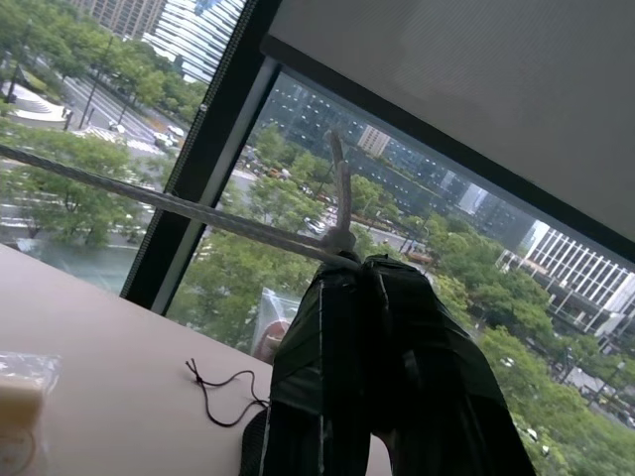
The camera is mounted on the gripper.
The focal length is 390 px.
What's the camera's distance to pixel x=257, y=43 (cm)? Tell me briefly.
Looks like 63.9 cm.
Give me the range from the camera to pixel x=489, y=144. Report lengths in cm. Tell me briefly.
Somewhere near 64.5 cm.
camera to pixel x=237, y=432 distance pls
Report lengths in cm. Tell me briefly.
40.4 cm.
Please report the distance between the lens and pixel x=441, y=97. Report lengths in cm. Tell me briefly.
Its depth is about 62.9 cm.
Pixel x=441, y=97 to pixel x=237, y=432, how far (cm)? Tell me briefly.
Straight line: 56.3 cm.
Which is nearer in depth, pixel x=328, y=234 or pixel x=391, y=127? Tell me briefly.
The nearer one is pixel x=328, y=234.
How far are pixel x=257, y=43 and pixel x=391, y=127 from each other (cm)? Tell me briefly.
Looks like 27.0 cm.
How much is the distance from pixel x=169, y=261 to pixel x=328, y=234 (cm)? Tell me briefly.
Around 76.7 cm, point to point.
